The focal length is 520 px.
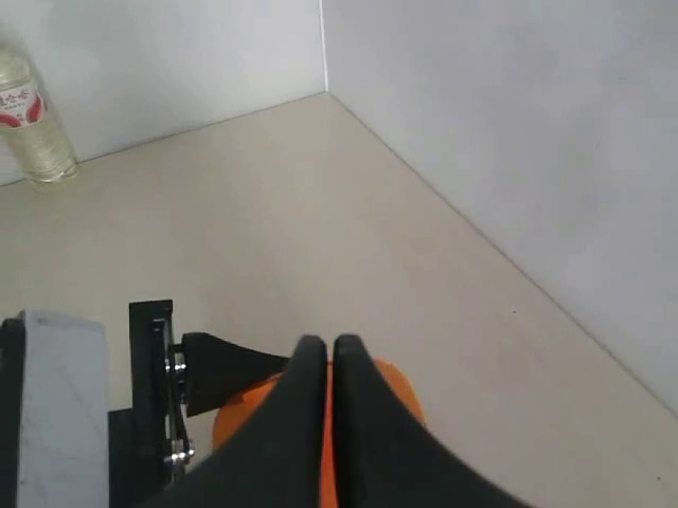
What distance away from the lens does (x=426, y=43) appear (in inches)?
20.72

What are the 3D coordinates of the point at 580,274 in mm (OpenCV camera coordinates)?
(205, 36, 445)

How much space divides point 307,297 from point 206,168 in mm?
279

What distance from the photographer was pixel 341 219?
1.991 feet

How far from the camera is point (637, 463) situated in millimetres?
384

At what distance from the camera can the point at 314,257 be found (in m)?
0.562

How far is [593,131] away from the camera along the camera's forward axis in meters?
0.375

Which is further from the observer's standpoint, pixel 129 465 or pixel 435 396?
pixel 435 396

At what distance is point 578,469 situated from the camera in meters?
0.384

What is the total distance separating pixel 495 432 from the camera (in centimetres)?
40.8

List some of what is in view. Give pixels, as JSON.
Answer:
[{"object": "clear plastic bottle", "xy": [32, 116]}]

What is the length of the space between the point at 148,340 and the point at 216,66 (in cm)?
54.3

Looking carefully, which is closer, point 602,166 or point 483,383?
point 602,166

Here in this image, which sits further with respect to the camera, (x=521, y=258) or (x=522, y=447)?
(x=521, y=258)

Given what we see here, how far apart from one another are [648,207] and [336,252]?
30.0cm

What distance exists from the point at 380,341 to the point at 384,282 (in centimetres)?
7.3

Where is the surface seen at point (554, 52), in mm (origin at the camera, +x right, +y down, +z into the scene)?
(157, -130, 380)

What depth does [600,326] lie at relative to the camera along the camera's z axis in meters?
0.448
